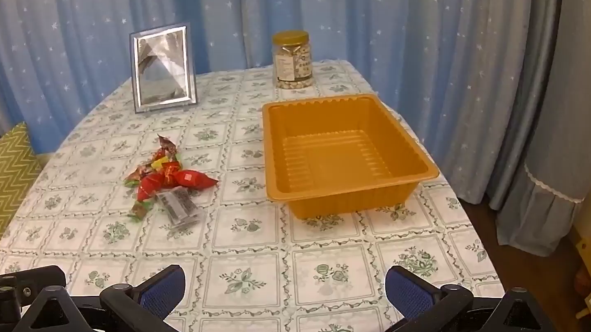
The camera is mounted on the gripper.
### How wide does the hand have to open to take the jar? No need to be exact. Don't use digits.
Nine centimetres.

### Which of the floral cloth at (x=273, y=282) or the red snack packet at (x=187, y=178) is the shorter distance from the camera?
The floral cloth.

